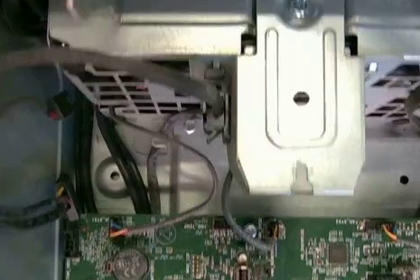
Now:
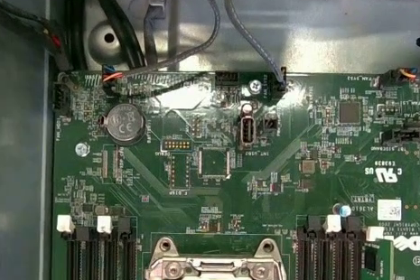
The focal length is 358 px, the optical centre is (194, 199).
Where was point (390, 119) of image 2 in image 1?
[375, 260]
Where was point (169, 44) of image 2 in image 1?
[170, 179]
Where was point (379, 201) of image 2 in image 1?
out of view
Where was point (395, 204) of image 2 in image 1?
out of view
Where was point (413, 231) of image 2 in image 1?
out of view
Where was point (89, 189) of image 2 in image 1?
out of view
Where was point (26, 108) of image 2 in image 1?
[40, 266]
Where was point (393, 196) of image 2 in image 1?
out of view
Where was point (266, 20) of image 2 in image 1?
hidden
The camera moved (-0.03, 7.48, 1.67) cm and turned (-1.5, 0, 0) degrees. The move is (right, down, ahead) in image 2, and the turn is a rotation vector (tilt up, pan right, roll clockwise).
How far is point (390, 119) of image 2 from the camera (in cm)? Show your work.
Match in image 1: (375, 260)
Lens distortion: small
Without the rotation = (375, 260) rotated by (1.5, 0, 0) degrees = (374, 250)
Parallax in y = 250 - 119 = 131 px
Pixels from centre = 250 - 199 = 51 px
Depth = (focal length · move down - pixels from centre · move ahead) / parallax = (358 · 7.48 - 51 · 1.67) / 131 = (2677.84 - 85.17) / 131 = 2592.67 / 131 = 19.8 cm
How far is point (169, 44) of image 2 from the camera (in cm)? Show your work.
Match in image 1: (170, 179)
Lens distortion: small
Without the rotation = (170, 179) rotated by (1.5, 0, 0) degrees = (170, 170)
Parallax in y = 170 - 44 = 126 px
Pixels from centre = 170 - 199 = -29 px
Depth = (focal length · move down - pixels from centre · move ahead) / parallax = (358 · 7.48 - (-29) · 1.67) / 126 = (2677.84 - (-48.43)) / 126 = 2726.27 / 126 = 21.6 cm
